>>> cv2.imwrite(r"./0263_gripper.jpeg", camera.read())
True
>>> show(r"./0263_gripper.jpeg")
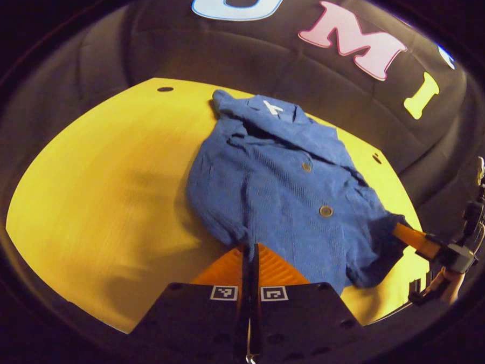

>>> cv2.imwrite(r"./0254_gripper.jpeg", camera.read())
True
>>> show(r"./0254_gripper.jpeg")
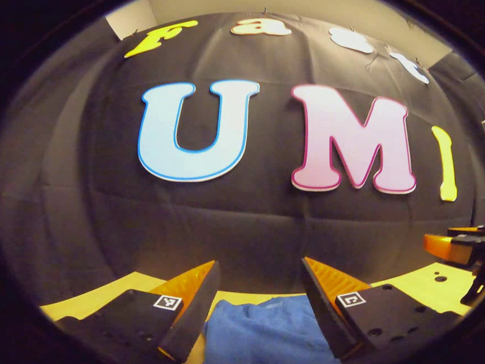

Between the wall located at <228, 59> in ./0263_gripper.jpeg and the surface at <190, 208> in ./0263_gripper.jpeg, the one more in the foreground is the surface at <190, 208> in ./0263_gripper.jpeg.
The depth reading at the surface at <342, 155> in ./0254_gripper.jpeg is 35 centimetres.
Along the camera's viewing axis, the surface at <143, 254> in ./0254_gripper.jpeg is 39 centimetres out.
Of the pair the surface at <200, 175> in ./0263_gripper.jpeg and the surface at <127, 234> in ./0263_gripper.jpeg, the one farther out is the surface at <200, 175> in ./0263_gripper.jpeg.
